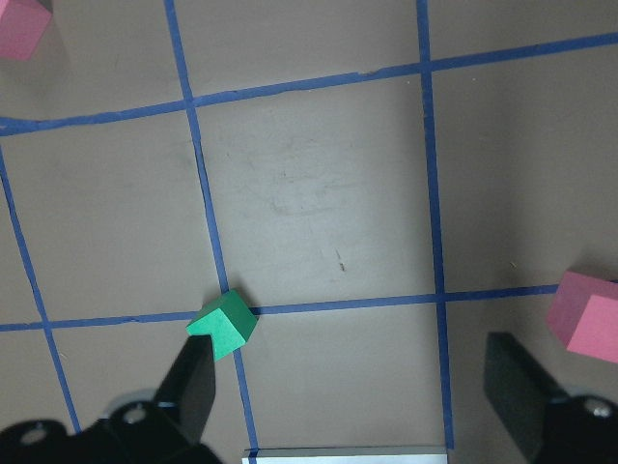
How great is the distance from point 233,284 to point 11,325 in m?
0.303

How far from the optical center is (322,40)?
433 mm

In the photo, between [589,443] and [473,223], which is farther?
[473,223]

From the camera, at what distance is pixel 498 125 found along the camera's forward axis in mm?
433

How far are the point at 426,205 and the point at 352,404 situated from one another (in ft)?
0.835

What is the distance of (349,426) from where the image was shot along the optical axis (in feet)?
1.794

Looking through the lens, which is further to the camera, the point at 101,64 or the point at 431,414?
the point at 431,414

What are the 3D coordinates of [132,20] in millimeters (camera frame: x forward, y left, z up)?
(451, 184, 210)

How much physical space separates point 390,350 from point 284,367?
0.127 metres

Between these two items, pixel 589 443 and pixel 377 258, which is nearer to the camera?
pixel 589 443

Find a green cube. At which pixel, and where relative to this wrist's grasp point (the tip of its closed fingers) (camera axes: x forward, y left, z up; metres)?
[224,323], offset (0.310, 0.107, -0.057)

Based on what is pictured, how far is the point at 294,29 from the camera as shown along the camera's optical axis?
0.434 m

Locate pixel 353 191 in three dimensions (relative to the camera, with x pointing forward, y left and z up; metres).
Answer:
(0.468, -0.039, 0.040)

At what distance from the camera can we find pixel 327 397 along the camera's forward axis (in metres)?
0.540

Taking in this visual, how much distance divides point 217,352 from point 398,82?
33.1cm

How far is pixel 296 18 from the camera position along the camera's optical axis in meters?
0.431

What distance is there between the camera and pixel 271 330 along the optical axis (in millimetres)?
524

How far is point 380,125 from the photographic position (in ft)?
1.466
